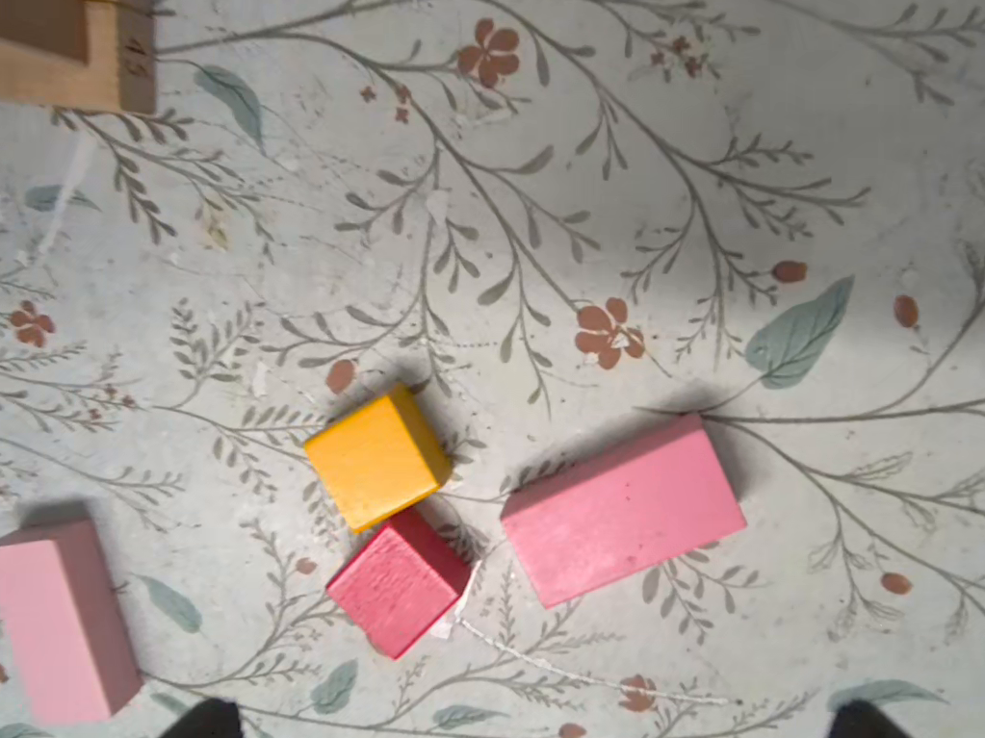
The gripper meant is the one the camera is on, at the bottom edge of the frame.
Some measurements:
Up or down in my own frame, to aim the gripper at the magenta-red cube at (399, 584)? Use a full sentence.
For pointing at the magenta-red cube at (399, 584), the required vertical shift in the end effector's frame is down.
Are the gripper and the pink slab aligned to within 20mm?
nope
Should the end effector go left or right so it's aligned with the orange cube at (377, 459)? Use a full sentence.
Horizontally, the orange cube at (377, 459) is offset from the gripper to the left.
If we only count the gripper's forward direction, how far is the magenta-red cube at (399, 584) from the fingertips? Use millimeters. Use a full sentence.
The approach depth from the fingertips to the magenta-red cube at (399, 584) is about 79mm.
